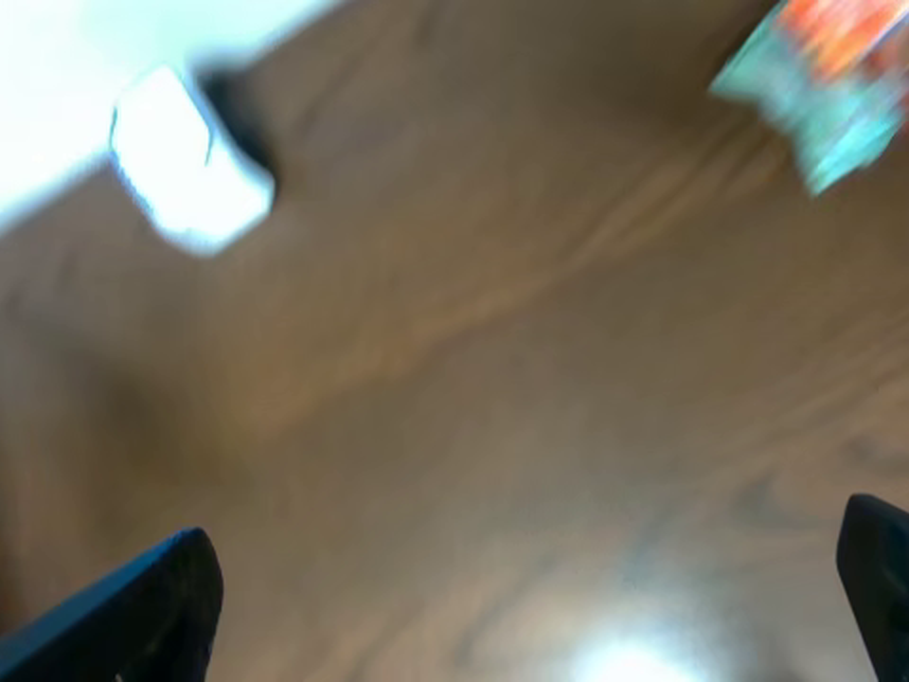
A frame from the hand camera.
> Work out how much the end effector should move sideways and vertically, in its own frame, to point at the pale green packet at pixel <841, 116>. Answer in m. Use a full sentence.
In the gripper frame, pointing the fingers straight at the pale green packet at pixel <841, 116> calls for a shift of 0.212 metres right and 0.038 metres up.
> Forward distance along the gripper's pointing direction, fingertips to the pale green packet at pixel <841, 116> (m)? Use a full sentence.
The pale green packet at pixel <841, 116> lies ahead of the gripper tips, along the gripper axis, by 0.348 metres.
